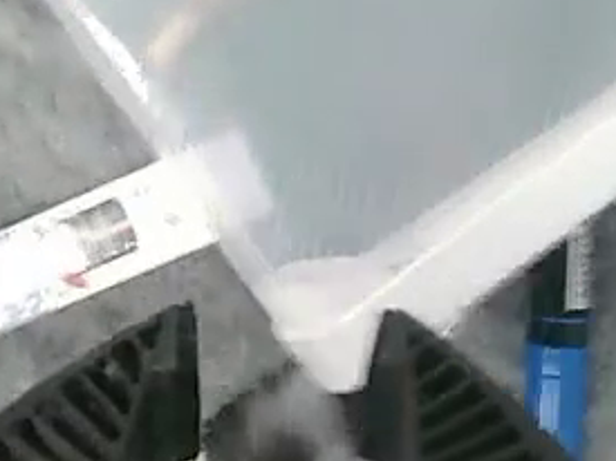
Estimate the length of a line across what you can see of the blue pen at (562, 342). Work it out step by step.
Physical size ~ 1.1 cm
Edges: (525, 341), (587, 344)
Size in pixels = sqrt((587 - 525)**2 + (344 - 341)**2) = 62 px
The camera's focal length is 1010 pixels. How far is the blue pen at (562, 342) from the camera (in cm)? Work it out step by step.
Distance = focal length * physical size / size in pixels = 1010 * 1.1 / 62 = 17.9 cm
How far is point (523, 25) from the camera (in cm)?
18.0
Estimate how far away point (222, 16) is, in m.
0.187
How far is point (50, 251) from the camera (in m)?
0.191
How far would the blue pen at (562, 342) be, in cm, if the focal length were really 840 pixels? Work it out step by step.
Distance = focal length * physical size / size in pixels = 840 * 1.1 / 62 = 14.9 cm
